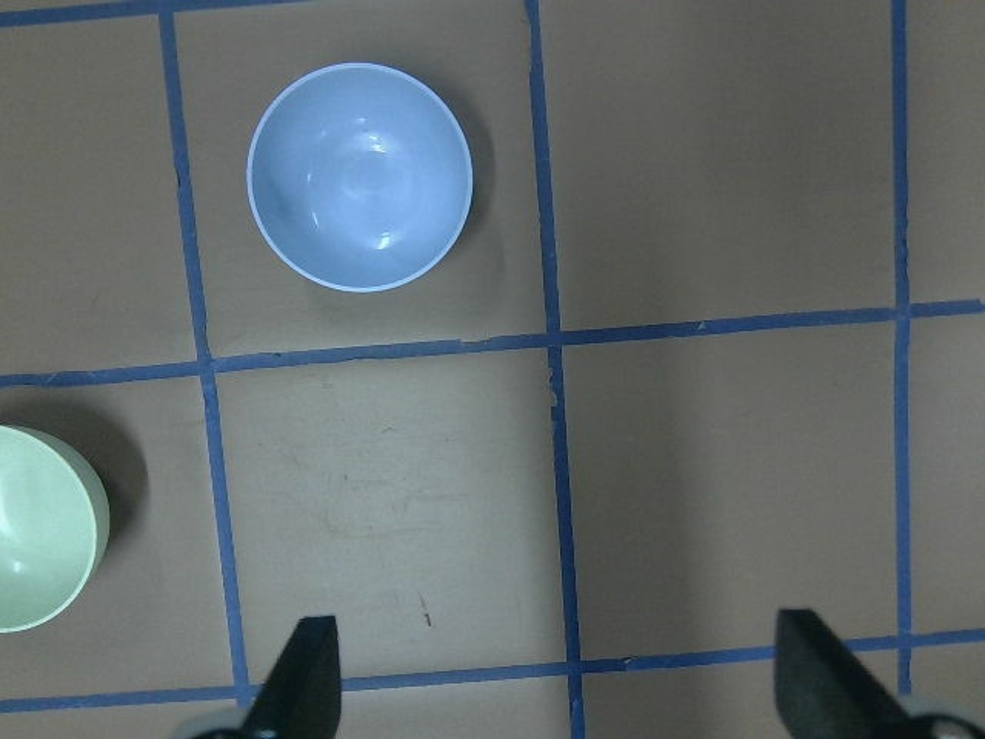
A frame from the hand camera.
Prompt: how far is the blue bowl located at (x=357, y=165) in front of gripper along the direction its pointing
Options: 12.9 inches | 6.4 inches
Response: 12.9 inches

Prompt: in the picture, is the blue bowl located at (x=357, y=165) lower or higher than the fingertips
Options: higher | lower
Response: higher

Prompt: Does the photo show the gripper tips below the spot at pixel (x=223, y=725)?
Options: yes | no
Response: no

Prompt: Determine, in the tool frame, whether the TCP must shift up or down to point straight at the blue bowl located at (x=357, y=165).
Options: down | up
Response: up

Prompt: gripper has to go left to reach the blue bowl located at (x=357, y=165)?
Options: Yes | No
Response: Yes

